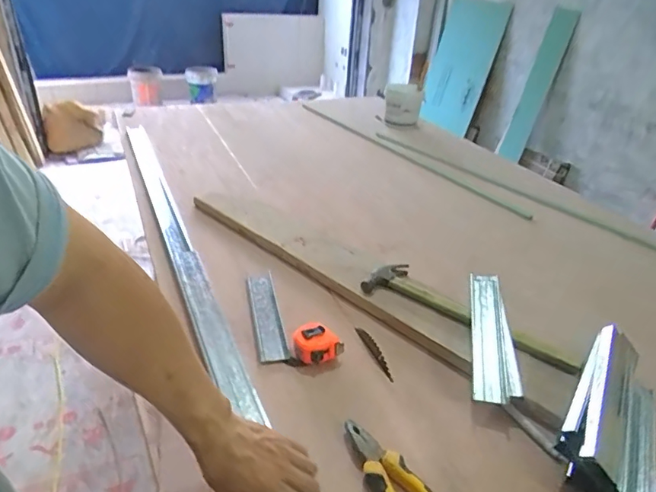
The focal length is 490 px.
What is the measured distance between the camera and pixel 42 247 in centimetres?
33.2

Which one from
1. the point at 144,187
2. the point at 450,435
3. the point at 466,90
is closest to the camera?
the point at 450,435

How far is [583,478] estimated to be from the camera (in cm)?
57.3

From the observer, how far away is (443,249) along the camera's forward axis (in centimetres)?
119.4

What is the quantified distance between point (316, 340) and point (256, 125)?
3.920 ft

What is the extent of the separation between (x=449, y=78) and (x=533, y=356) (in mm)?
2236

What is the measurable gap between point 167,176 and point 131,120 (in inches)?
21.19

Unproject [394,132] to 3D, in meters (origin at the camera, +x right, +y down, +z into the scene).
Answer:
(0.231, -0.392, 1.685)

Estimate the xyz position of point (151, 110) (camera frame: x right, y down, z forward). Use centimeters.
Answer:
(-66.6, -50.9, 183.0)

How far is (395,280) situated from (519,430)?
12.65 inches

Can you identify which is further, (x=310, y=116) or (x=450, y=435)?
(x=310, y=116)

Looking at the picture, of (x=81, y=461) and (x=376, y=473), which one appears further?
(x=81, y=461)

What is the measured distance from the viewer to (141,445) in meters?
1.425

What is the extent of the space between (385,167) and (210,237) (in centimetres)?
62.4

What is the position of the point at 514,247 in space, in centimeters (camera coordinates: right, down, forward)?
(42.3, 0.4, 110.4)

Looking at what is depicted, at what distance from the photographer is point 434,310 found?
833 mm

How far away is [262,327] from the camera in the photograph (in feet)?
2.660

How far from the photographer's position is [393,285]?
877mm

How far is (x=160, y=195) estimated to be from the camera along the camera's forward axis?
1195 millimetres

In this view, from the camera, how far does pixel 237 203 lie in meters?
1.182

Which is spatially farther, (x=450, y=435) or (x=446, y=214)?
(x=446, y=214)

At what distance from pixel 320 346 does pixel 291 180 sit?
69.0 cm

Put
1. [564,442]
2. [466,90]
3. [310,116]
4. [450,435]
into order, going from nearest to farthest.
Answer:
1. [564,442]
2. [450,435]
3. [310,116]
4. [466,90]
